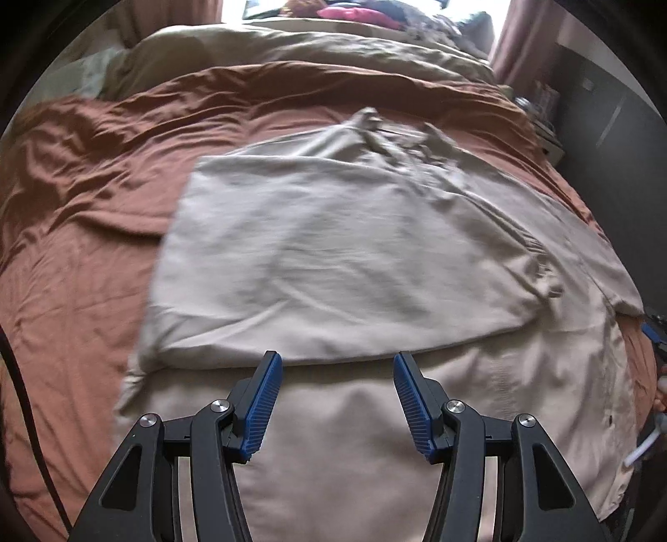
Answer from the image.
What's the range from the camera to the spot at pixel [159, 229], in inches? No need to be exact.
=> 9
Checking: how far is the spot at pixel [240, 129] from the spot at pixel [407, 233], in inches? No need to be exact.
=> 14
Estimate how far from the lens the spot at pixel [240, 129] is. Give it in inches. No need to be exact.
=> 15
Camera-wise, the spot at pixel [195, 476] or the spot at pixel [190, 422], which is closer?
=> spot at pixel [195, 476]
